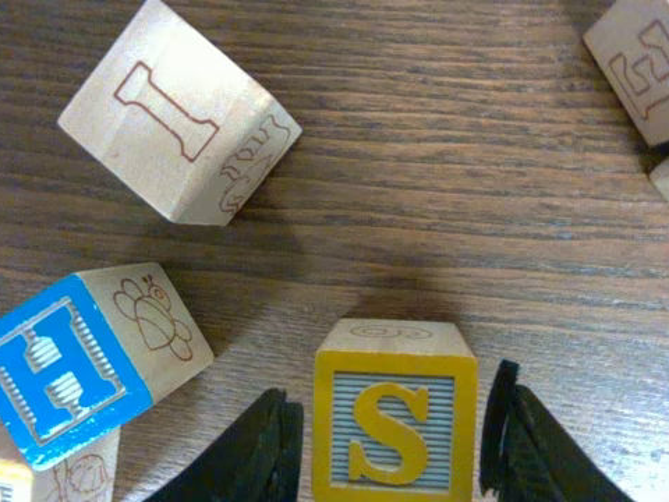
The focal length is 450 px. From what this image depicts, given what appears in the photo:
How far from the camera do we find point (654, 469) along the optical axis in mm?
106

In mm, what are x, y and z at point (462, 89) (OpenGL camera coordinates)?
(32, 40, -111)

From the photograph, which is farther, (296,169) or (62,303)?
(296,169)

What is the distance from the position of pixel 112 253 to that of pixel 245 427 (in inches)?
2.89

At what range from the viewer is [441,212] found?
4.41 inches

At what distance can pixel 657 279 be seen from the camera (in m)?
0.105

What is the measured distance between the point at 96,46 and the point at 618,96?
0.441ft

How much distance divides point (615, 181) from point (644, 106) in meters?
0.019

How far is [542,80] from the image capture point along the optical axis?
108 mm

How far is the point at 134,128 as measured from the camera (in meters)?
0.089

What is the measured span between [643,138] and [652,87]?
0.77 inches

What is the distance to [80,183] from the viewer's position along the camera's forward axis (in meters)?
0.126

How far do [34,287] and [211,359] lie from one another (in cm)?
5.3

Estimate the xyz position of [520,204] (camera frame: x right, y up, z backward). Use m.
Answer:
(0.046, 0.012, -0.109)

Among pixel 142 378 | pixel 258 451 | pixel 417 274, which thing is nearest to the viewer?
pixel 258 451

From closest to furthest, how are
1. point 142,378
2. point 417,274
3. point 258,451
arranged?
point 258,451, point 142,378, point 417,274

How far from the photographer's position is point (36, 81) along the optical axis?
12.7 centimetres

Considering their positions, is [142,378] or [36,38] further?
[36,38]

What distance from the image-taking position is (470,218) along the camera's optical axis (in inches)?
4.37

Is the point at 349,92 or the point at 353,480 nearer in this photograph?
the point at 353,480

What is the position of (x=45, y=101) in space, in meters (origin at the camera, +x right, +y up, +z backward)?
(-0.077, 0.040, -0.126)

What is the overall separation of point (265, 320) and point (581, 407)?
0.083 m

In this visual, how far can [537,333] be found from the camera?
109mm
